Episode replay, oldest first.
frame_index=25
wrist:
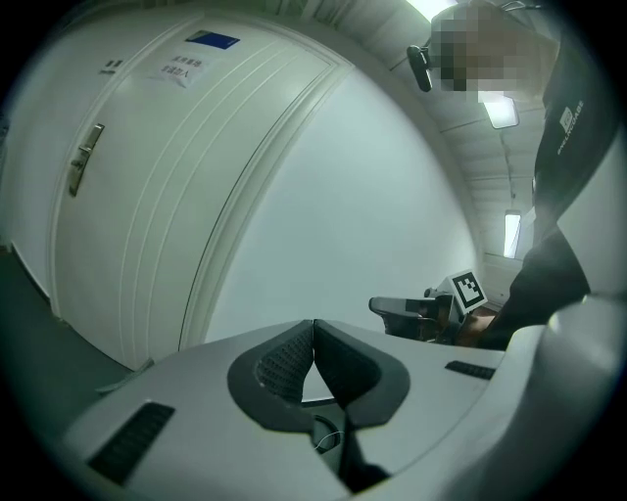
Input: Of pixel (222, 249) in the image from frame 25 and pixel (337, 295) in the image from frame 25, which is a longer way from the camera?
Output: Pixel (337, 295) in the image from frame 25.
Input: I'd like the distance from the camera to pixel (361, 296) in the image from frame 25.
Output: Approx. 76.4cm.
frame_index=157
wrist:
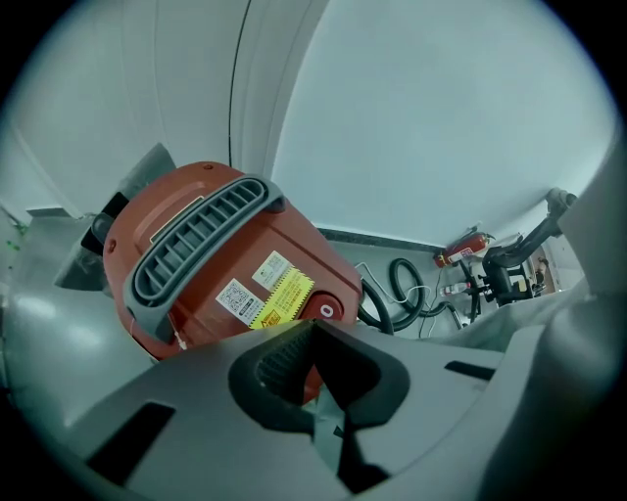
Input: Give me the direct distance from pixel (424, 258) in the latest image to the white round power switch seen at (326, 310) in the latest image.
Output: Approx. 112.6cm.
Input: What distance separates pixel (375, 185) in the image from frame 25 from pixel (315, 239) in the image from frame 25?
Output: Approx. 44.9cm.
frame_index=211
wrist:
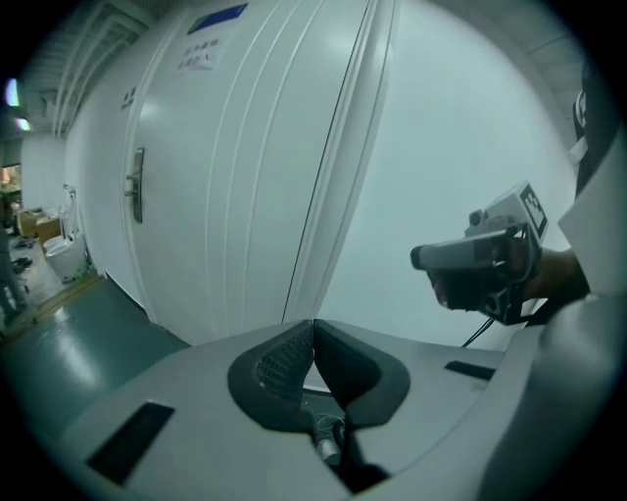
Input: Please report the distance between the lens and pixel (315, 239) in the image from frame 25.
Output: Approx. 63.4cm.
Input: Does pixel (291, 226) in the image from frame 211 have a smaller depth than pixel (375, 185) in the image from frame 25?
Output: Yes.
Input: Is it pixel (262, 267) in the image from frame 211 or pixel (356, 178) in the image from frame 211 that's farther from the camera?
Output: Pixel (262, 267) in the image from frame 211.
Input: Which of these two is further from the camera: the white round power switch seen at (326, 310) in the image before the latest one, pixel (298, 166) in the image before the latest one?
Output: Pixel (298, 166) in the image before the latest one.
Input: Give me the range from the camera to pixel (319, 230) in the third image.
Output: Approx. 40.0cm.
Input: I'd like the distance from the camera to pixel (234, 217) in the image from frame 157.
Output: Approx. 7.8cm.
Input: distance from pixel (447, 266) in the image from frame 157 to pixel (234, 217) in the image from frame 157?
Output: Approx. 151.2cm.
